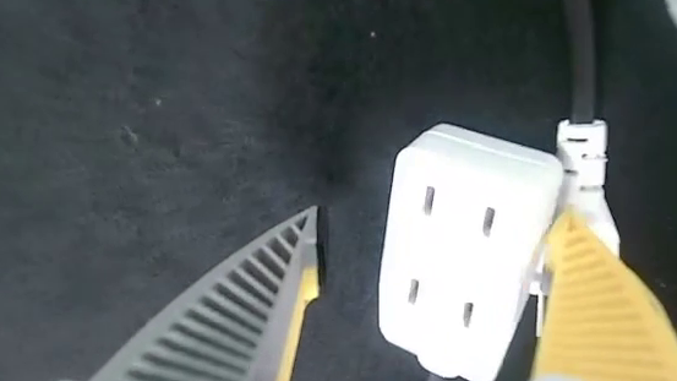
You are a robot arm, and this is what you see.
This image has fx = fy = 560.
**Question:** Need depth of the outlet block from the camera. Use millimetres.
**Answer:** Approx. 110 millimeters.

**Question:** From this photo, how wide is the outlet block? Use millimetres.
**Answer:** Approx. 30 millimeters.

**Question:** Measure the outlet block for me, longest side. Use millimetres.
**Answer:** Approx. 52 millimeters.

